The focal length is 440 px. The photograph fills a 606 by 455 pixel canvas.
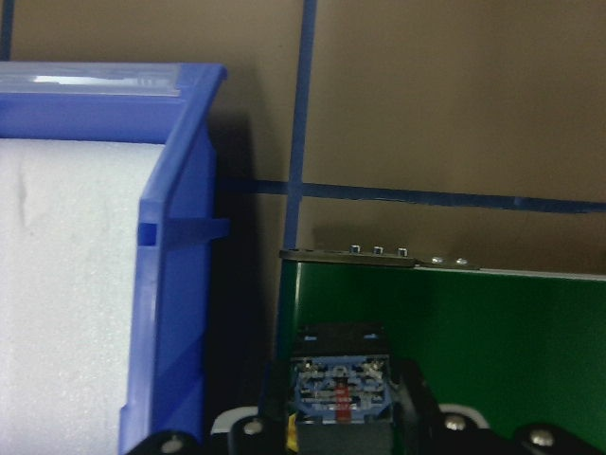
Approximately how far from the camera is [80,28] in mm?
322

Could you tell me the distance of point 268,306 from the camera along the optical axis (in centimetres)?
32.2

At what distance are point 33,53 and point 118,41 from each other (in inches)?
2.60

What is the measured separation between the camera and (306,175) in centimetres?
31.7

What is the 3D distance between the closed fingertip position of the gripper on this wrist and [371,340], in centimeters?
2.1

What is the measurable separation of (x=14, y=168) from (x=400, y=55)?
280 millimetres

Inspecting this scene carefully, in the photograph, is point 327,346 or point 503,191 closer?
point 327,346

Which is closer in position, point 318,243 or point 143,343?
point 143,343

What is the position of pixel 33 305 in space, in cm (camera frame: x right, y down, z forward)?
(-18.8, 5.4, 30.0)

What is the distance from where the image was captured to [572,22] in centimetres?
30.5

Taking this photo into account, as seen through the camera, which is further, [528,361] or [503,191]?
[503,191]

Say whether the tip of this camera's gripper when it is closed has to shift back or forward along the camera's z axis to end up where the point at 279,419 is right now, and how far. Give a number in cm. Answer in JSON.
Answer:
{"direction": "back", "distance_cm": 4.2}

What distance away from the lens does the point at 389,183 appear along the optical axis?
0.315 metres

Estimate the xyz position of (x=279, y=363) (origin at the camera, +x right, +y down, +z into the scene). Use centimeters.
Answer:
(-1.0, 4.7, 15.2)

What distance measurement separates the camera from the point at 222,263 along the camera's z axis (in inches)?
12.71

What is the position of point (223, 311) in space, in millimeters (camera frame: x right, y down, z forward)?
(-62, 63, 324)

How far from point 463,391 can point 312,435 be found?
13.5cm

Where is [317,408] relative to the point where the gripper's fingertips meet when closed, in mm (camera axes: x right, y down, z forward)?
(-8, 3, -12)

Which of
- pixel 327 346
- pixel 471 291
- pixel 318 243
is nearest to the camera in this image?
pixel 327 346

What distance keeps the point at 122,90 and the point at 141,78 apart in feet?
0.043

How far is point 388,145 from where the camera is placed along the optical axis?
314 mm

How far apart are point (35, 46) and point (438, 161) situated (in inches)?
12.17

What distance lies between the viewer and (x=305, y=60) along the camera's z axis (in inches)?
12.38

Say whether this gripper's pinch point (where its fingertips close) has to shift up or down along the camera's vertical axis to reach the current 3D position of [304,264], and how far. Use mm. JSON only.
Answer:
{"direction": "up", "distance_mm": 37}

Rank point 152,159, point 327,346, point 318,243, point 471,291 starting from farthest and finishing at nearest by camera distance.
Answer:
point 318,243
point 152,159
point 471,291
point 327,346

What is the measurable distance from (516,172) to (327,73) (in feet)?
0.498

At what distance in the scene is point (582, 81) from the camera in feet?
1.004
